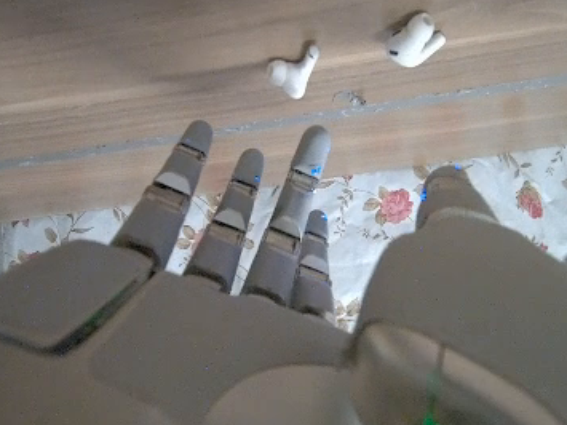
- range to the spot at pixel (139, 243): 105 millimeters
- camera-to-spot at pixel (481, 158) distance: 516 millimeters
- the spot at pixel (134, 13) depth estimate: 137 millimeters
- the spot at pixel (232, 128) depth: 274 millimeters
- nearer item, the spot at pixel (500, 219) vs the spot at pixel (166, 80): the spot at pixel (166, 80)
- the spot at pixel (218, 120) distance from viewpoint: 254 millimeters
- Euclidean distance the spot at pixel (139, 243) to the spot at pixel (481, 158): 536 millimeters
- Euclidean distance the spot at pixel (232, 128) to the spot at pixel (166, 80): 88 millimeters
